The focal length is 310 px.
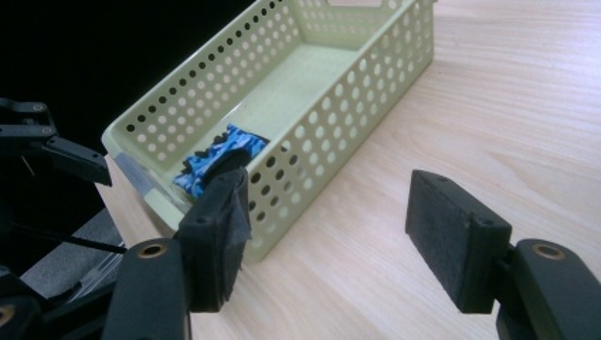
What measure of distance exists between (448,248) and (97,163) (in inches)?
8.22

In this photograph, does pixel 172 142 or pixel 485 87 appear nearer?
pixel 485 87

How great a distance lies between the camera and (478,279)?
0.07m

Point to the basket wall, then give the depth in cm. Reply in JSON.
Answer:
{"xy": [340, 115], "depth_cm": 23.5}

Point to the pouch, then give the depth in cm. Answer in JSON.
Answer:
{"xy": [216, 157], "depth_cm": 31.7}

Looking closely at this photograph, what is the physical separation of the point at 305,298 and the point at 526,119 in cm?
21.2

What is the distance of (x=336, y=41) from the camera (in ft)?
1.28

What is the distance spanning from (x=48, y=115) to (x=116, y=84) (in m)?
0.91

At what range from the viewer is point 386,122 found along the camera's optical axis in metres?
0.28

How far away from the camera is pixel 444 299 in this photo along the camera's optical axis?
18.3 cm

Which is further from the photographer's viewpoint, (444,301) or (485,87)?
(485,87)

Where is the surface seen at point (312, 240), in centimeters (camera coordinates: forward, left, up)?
(24.1, -1.0, -5.5)

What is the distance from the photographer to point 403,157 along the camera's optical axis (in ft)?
0.83

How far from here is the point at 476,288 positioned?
0.07 metres

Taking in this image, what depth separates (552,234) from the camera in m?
0.18

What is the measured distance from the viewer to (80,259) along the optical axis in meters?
1.42

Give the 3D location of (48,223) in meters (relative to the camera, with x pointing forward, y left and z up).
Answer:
(1.290, 1.060, -0.225)

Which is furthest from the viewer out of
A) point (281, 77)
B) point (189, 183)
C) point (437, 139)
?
point (281, 77)

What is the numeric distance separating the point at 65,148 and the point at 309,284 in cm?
18.5
